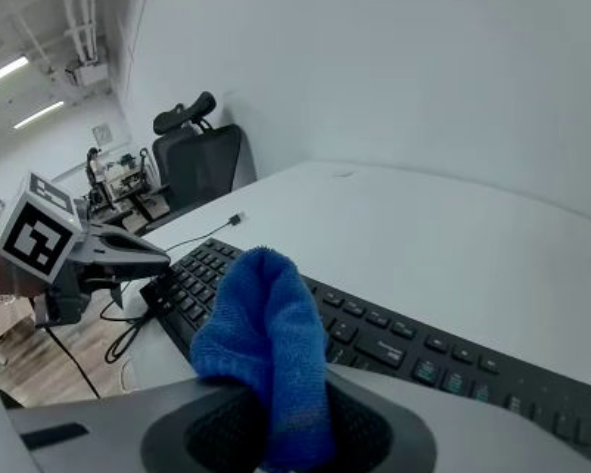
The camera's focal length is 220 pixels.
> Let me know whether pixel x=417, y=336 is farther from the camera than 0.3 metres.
No.
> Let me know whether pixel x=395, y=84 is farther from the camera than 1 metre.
No.
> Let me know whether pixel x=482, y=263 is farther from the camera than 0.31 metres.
No.
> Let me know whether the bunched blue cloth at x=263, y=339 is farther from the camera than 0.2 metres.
No.
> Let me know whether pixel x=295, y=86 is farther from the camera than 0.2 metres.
Yes.
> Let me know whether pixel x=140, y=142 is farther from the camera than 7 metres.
No.
